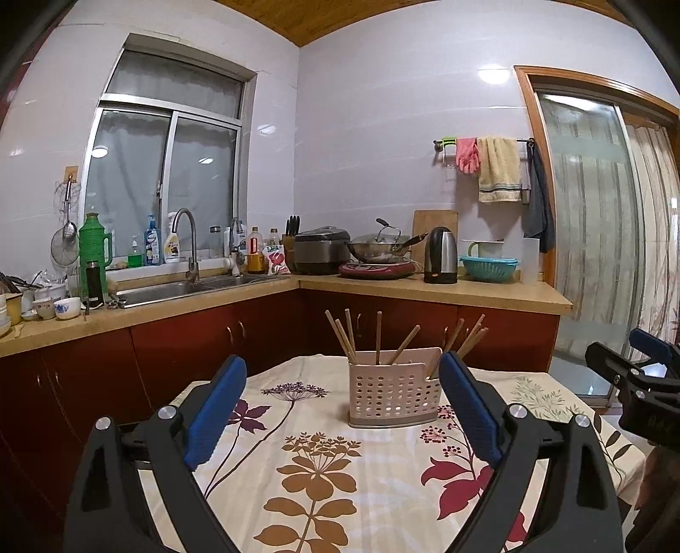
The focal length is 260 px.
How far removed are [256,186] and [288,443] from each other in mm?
1612

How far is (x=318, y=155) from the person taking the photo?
1743 mm

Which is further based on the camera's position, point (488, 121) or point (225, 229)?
point (225, 229)

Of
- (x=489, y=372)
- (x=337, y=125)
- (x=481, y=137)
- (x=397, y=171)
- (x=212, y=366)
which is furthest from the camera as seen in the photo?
(x=337, y=125)

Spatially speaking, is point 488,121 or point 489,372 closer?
point 489,372

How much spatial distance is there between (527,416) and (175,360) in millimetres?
918

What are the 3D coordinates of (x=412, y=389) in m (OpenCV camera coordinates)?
(0.131, 0.193, 0.443)

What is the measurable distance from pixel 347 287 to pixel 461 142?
96.8 cm

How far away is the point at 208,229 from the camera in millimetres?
1519

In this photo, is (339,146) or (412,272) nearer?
(412,272)

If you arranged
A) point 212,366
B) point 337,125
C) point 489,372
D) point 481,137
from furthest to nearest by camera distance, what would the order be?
point 337,125 → point 481,137 → point 212,366 → point 489,372

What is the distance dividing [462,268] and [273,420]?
3.754ft

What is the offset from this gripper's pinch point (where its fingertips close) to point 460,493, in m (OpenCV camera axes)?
(0.180, 0.277, 0.136)

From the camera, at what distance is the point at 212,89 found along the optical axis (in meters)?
1.34

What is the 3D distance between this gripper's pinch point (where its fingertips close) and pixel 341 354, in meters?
1.05

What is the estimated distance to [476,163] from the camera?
1.08 m

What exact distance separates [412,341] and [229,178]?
159.2 centimetres

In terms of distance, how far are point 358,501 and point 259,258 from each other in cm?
133.5

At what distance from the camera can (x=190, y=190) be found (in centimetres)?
139.5

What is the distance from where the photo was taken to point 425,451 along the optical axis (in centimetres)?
37.6

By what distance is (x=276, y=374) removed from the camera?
2.367ft

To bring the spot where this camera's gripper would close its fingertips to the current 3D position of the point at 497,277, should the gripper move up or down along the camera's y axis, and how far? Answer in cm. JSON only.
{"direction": "up", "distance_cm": 6.9}

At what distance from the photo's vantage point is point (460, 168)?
1.11 m

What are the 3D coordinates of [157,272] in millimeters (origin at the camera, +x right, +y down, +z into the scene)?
(-956, -71, 1106)

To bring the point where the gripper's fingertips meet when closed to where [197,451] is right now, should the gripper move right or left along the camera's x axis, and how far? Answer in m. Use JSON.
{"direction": "left", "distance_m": 0.046}

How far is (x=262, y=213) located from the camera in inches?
66.29

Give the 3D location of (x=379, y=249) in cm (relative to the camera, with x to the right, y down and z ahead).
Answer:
(17.7, -17.0, 119.3)
